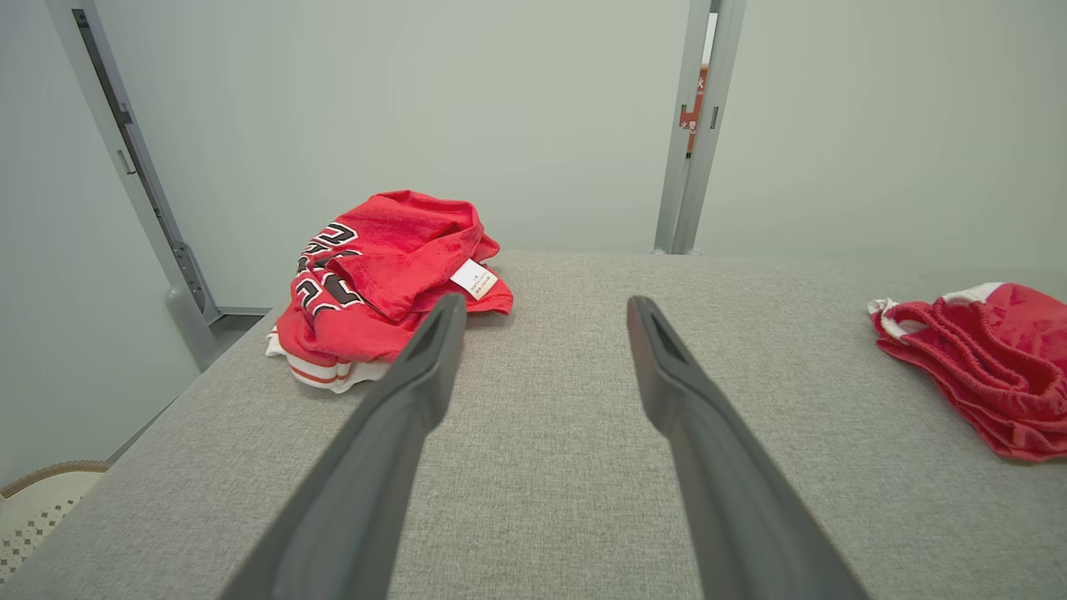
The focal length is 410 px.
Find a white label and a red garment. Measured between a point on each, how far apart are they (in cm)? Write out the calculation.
White label: at (476, 280), depth ≈ 33.9 cm
Red garment: at (383, 257), depth ≈ 33.7 cm
Difference in the image plane ≈ 7.9 cm
Depth difference = 33.9 - 33.7 = 0.2 cm
Total distance = √(difference in the image plane² + depth difference²) = √(7.9² + 0.2²) = 7.9 cm
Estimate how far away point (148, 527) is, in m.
0.203
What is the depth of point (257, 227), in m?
0.793
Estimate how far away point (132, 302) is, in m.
0.565
